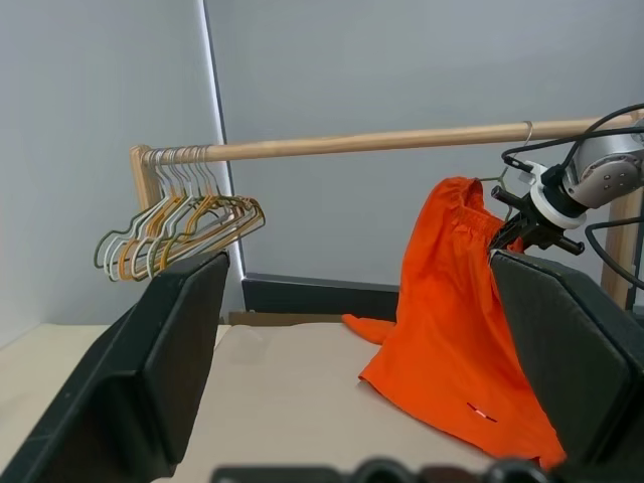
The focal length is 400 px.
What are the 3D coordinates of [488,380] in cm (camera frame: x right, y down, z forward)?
(21.0, 17.1, 48.2)

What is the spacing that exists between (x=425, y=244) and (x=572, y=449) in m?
0.524

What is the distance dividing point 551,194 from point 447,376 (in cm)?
25.4

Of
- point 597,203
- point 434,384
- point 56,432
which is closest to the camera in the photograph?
point 56,432

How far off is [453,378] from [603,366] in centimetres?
47.6

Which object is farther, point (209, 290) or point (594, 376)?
point (209, 290)

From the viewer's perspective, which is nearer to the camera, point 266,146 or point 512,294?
point 512,294

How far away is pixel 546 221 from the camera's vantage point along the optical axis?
0.423 meters

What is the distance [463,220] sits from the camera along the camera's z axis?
551 millimetres

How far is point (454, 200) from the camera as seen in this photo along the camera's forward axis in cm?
56.0

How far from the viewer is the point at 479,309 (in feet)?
1.703

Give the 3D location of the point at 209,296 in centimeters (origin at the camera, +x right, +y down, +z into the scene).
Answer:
(-2.4, 1.2, 8.9)

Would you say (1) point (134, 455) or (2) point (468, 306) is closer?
(1) point (134, 455)

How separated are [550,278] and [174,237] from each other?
588 millimetres

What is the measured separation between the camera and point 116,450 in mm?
65

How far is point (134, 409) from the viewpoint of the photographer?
6.5 centimetres

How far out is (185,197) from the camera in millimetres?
679

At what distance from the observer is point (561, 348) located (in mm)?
75

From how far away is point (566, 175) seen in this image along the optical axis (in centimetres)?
40.5

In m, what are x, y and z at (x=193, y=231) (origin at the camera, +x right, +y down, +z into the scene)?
(-0.196, -0.017, 0.623)

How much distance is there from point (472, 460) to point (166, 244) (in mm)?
486

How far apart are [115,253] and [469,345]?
52.8 cm

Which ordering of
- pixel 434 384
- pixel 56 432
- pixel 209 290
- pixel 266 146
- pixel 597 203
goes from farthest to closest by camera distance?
pixel 266 146 → pixel 434 384 → pixel 597 203 → pixel 209 290 → pixel 56 432
